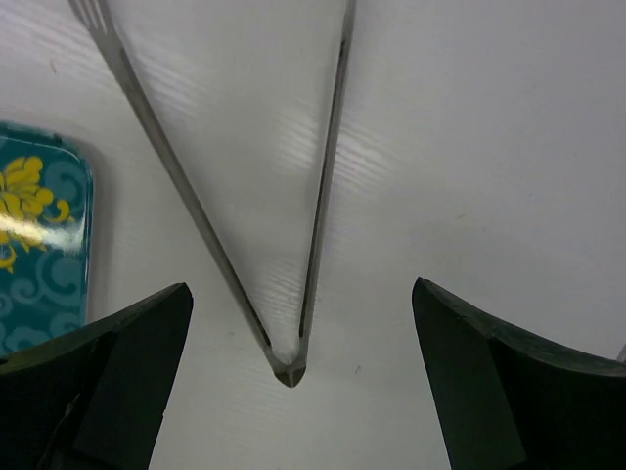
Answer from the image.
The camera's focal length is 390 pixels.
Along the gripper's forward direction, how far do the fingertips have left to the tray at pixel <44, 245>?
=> 56 mm
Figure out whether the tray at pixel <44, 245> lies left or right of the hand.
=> left
